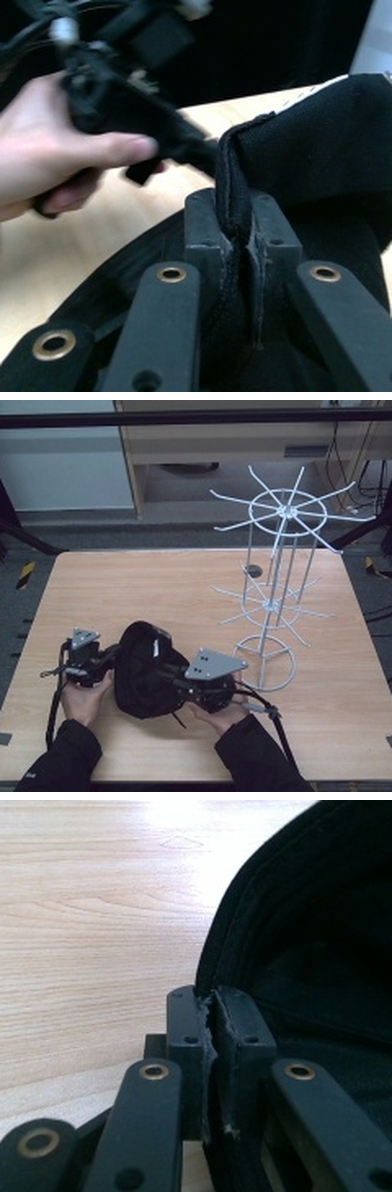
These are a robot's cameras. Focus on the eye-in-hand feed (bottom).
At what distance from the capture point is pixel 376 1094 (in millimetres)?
146

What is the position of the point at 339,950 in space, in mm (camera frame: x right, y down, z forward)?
(71, -22, 181)

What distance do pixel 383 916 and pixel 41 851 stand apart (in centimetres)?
19.7

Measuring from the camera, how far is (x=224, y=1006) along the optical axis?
92 mm

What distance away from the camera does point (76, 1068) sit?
141 millimetres

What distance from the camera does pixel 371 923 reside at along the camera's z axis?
0.178 m

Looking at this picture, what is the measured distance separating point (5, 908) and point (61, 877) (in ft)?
0.130

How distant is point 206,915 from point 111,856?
7.5 centimetres

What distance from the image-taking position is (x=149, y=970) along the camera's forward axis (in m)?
0.178

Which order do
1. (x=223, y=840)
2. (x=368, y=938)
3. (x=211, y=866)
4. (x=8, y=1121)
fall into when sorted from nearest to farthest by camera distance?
(x=8, y=1121)
(x=368, y=938)
(x=211, y=866)
(x=223, y=840)

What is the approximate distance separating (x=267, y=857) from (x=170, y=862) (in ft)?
0.424

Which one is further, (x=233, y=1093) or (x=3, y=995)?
(x=3, y=995)

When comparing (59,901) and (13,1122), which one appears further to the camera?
(59,901)

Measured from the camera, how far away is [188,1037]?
0.080 metres

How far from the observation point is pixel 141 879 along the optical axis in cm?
21.9

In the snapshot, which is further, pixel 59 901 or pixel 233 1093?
pixel 59 901

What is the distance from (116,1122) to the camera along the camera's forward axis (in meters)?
0.057

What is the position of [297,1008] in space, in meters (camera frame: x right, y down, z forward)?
(0.046, 0.006, 0.165)

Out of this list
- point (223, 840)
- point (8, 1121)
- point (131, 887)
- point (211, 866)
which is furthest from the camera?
point (223, 840)

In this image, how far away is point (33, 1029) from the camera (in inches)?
5.73

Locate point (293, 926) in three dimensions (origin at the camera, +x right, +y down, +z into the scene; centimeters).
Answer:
(4.5, -3.3, 17.1)

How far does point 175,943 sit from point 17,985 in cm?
8.3
